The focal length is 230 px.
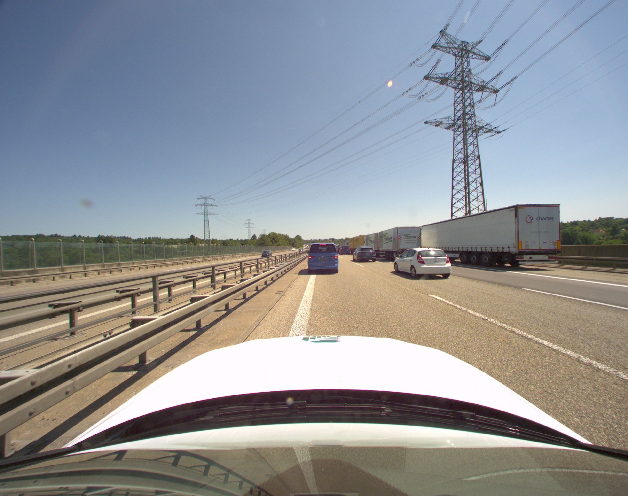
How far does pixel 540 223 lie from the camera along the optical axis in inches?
545

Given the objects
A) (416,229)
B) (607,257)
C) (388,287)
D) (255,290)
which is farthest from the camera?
(416,229)

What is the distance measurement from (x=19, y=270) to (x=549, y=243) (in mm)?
37437

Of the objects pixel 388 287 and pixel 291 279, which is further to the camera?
pixel 291 279

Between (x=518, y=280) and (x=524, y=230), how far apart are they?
18.1 ft

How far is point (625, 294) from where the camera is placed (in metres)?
6.94

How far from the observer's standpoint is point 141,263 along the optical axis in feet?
102

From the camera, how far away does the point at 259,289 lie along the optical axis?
843cm

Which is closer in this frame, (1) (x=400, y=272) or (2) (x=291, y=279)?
(2) (x=291, y=279)

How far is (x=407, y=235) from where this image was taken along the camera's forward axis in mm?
24895

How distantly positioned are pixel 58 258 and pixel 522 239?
36.7 metres

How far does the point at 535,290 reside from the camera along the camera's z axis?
7.76 meters

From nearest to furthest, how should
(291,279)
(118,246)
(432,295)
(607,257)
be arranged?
(432,295), (291,279), (607,257), (118,246)

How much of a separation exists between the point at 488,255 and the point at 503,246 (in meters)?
1.60

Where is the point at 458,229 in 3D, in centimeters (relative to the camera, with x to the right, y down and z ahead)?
(1224, -147, 2053)

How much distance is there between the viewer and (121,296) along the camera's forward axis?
5095 millimetres

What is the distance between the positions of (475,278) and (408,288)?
4.73 m

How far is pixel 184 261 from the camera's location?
38700mm

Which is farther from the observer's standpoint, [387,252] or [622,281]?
[387,252]

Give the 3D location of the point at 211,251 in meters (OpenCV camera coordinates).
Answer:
(-23.41, 0.94, 51.52)

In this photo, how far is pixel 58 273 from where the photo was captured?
21137 millimetres

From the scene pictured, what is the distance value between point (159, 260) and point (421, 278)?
36465mm

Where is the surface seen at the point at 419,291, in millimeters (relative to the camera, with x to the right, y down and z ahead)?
(3475, 1529, 8116)
